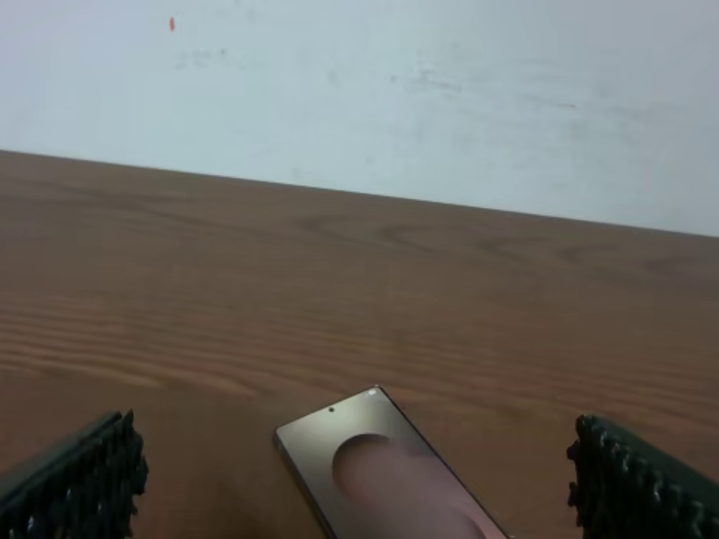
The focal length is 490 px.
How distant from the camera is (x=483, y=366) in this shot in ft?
1.197

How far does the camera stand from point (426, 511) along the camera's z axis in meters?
0.252

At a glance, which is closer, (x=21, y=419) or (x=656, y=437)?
(x=21, y=419)

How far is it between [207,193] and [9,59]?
0.860ft

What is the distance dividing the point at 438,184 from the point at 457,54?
0.503 ft

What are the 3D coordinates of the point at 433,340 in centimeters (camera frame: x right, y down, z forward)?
(5.9, 5.6, 38.4)

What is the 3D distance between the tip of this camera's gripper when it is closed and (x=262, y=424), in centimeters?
22.1

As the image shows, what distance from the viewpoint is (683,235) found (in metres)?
0.628

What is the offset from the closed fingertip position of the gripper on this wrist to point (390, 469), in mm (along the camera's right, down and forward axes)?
(16, 78, 177)

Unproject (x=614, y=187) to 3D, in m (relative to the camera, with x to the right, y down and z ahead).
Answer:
(0.329, -0.105, 0.617)

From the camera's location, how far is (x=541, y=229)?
0.587 metres

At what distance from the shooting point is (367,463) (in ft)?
0.897

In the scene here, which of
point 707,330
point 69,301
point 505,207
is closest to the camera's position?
point 69,301

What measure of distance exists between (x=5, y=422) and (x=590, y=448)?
0.313 metres

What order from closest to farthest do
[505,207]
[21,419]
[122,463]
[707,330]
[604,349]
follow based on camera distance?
[122,463], [21,419], [604,349], [707,330], [505,207]

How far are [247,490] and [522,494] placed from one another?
0.506ft

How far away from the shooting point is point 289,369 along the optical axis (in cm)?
34.1

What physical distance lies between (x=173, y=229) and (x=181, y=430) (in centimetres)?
24.9

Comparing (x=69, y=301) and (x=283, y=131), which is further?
(x=283, y=131)

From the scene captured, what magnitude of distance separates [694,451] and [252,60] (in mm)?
540

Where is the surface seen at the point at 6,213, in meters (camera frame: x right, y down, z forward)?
(-0.340, -0.054, 0.472)

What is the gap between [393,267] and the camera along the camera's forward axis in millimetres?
470

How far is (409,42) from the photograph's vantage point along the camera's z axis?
1.737 ft

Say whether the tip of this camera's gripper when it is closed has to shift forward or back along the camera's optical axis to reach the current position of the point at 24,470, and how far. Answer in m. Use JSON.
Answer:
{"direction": "back", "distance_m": 0.027}

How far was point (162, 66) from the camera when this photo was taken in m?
0.545

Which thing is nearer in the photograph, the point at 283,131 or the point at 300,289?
the point at 300,289

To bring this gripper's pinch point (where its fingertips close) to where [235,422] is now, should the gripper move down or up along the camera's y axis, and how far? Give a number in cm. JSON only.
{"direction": "down", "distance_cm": 5.9}
